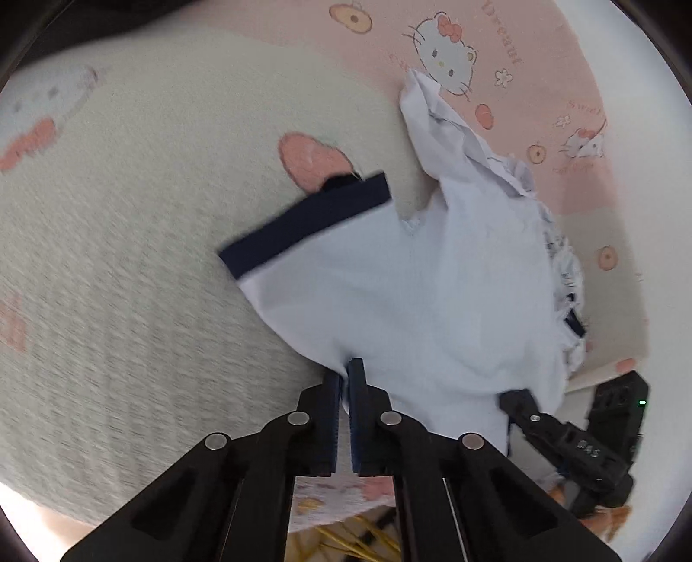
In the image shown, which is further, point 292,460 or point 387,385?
point 387,385

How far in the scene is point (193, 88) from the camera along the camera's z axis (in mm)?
122

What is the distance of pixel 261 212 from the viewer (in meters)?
0.13

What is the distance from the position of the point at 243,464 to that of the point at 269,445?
10 mm

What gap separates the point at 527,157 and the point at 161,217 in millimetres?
671

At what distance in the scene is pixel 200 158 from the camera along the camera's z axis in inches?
4.66

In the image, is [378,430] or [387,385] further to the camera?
[387,385]

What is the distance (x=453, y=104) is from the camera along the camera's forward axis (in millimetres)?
339

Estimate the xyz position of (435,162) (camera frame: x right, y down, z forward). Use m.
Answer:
(0.088, -0.124, 0.223)

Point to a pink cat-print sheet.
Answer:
(497, 39)

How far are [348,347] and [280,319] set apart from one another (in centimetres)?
3.7

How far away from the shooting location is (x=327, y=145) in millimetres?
172

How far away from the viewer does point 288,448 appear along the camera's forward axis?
66 mm

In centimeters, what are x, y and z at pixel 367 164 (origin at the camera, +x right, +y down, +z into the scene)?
(1.8, -9.9, 19.0)

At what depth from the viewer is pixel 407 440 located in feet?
0.22

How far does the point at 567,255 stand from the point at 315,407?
60.1 centimetres

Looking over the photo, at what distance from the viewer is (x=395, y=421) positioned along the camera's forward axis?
0.08 metres

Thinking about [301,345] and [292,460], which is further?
[301,345]
